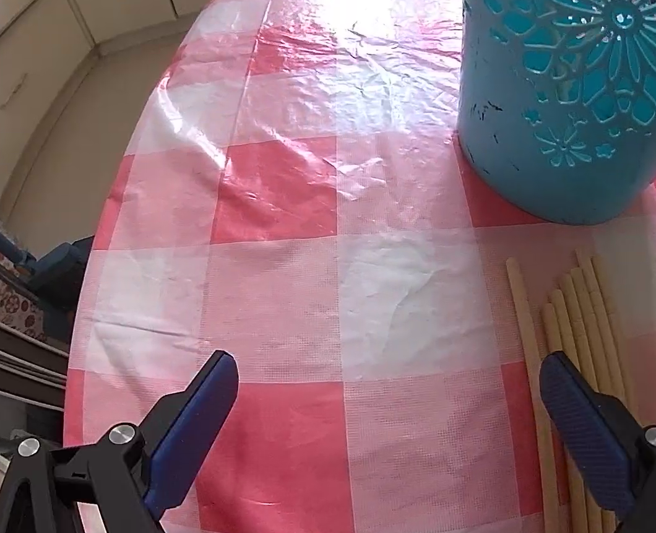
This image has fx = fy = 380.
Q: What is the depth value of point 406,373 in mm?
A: The camera is separated from point 406,373 by 126 mm.
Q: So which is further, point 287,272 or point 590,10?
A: Of point 287,272 and point 590,10, the more remote from the camera is point 287,272.
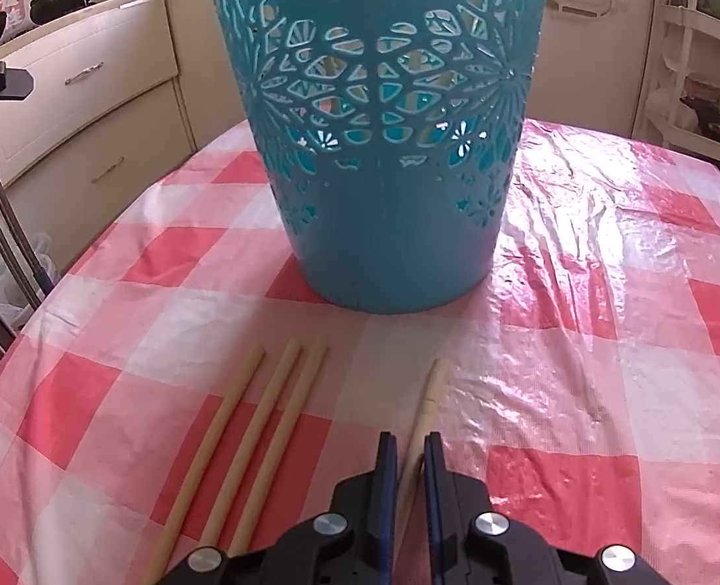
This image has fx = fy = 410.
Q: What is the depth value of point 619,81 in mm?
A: The camera is separated from point 619,81 by 786 mm.
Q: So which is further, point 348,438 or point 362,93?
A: Of point 348,438 and point 362,93, the more remote from the camera is point 348,438.
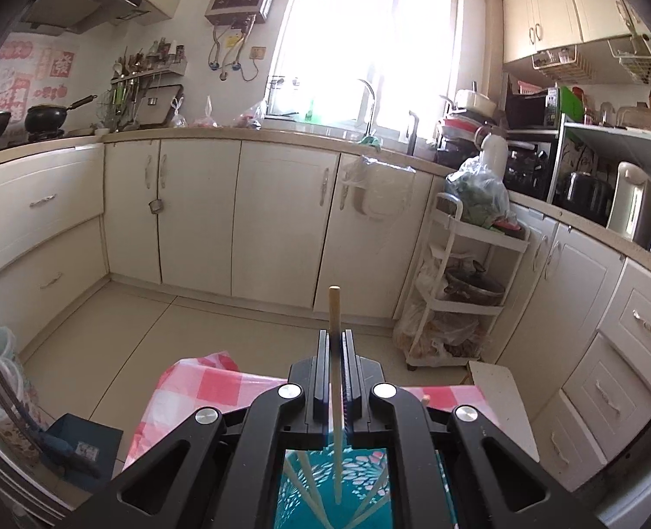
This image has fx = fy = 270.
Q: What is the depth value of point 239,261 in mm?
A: The camera is separated from point 239,261 by 1079 mm.
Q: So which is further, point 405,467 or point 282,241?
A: Of point 405,467 and point 282,241, the more remote from the camera is point 282,241.
